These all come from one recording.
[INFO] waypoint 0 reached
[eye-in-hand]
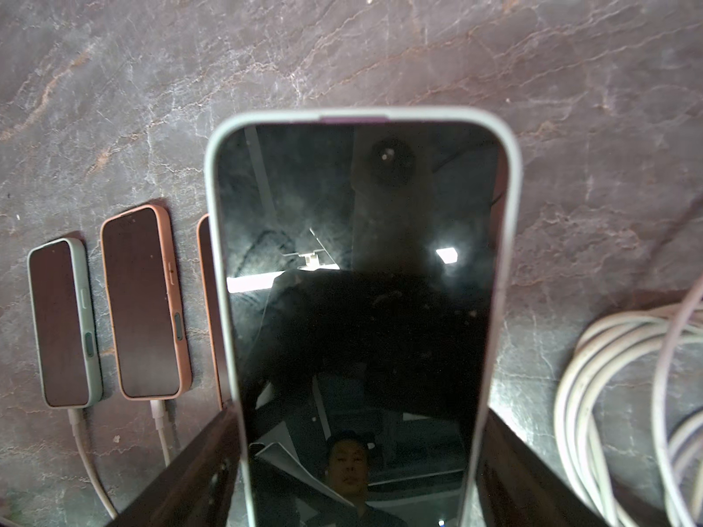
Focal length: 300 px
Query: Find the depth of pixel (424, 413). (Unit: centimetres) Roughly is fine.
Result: 9 cm
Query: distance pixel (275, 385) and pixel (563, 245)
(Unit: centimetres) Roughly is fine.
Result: 16 cm
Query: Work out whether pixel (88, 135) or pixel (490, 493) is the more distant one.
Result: Pixel (88, 135)
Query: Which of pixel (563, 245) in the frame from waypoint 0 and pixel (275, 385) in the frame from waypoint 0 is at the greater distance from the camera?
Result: Pixel (563, 245) in the frame from waypoint 0
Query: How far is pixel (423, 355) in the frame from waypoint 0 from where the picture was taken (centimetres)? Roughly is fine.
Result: 9 cm
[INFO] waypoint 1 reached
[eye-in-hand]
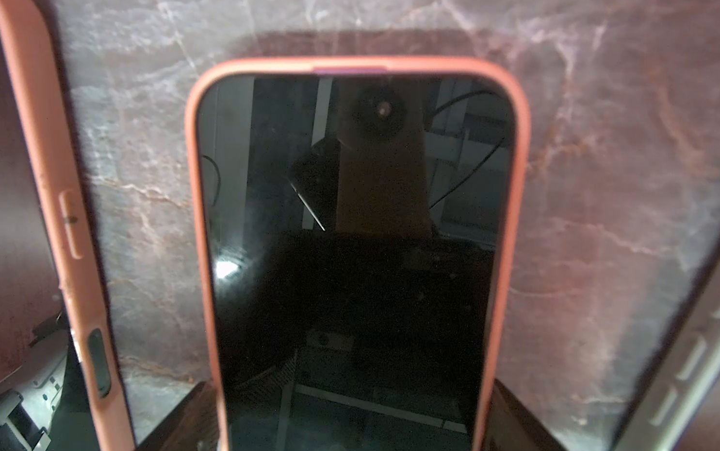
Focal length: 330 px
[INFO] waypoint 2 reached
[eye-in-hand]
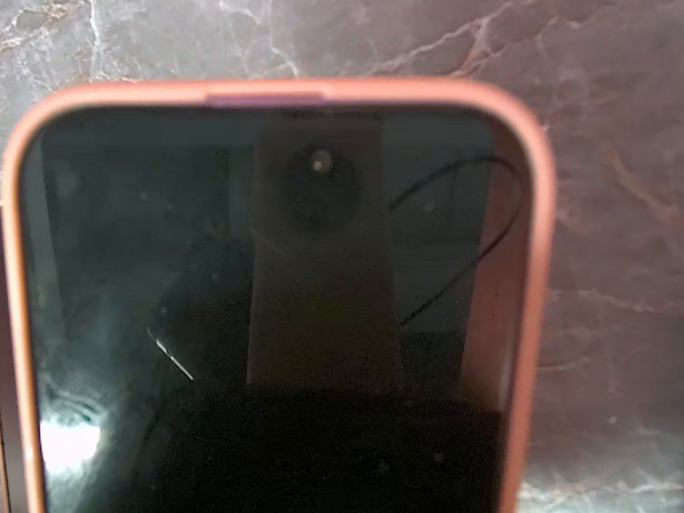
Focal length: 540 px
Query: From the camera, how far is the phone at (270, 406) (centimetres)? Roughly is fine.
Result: 8 cm
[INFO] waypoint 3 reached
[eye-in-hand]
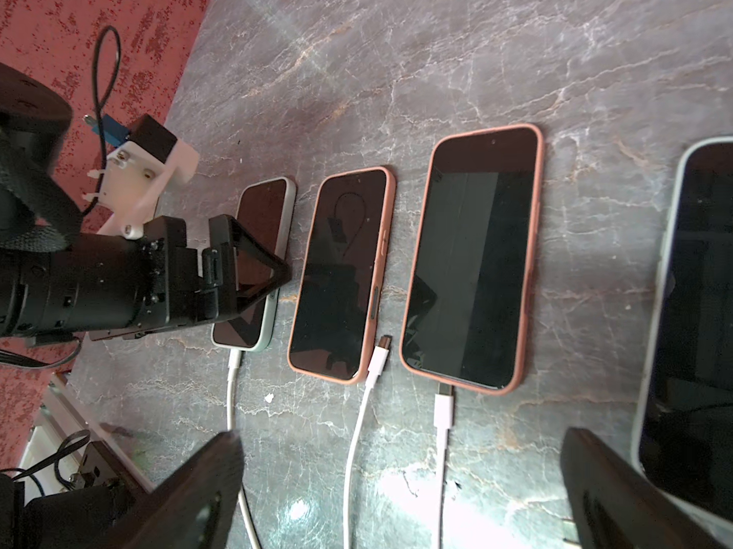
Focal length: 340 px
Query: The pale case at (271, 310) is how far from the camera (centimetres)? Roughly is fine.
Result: 31 cm
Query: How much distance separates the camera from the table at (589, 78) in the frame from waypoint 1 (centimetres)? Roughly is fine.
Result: 8 cm
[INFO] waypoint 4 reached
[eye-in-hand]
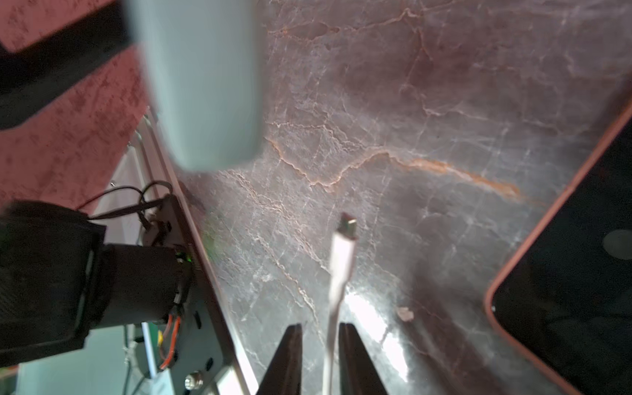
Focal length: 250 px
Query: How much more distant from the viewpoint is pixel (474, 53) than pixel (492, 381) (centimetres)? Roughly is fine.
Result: 3 cm
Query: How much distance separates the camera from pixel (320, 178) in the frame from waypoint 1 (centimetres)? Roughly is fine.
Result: 8 cm
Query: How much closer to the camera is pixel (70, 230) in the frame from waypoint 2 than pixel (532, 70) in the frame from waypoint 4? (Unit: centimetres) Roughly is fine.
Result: 5 cm
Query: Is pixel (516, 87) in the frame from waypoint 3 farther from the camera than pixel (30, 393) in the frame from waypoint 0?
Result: No
